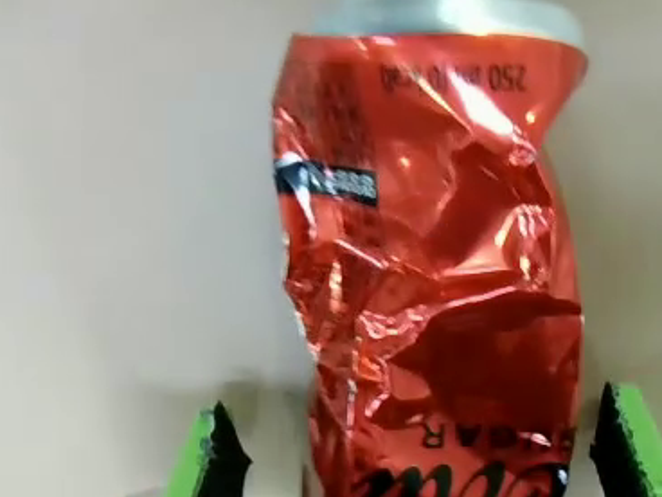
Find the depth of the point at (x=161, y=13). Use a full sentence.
Measured from the camera, the point at (x=161, y=13) is 13.5 cm away.
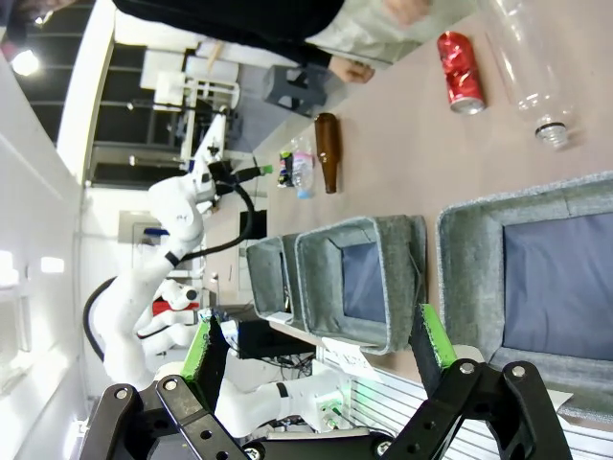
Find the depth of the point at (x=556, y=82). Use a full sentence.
Measured from the camera, the point at (x=556, y=82) is 32.7 cm away.
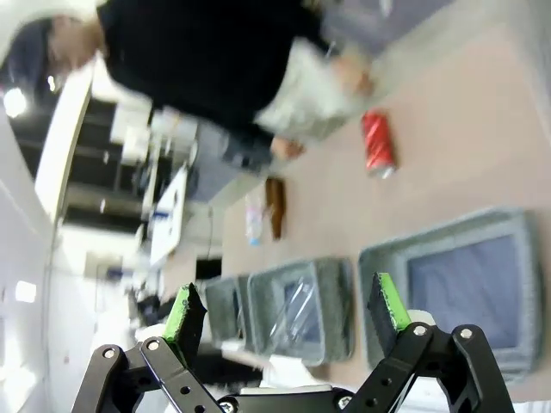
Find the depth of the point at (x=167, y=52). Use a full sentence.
Measured from the camera, the point at (x=167, y=52) is 66.6 cm away.
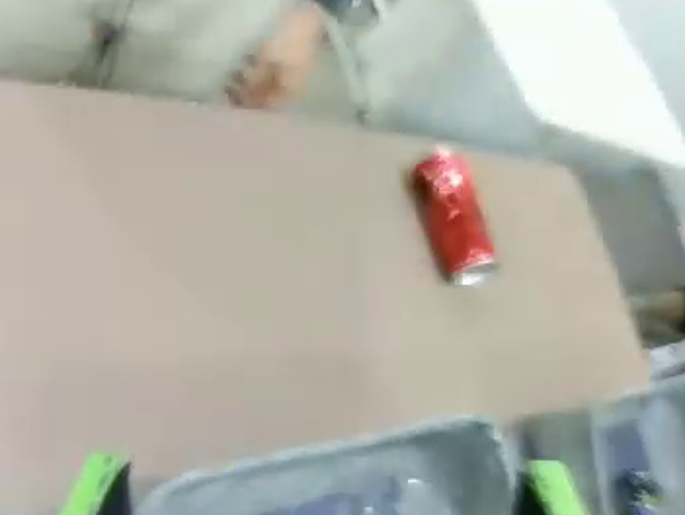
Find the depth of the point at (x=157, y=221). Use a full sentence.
Measured from the camera, the point at (x=157, y=221) is 52.8 cm away.
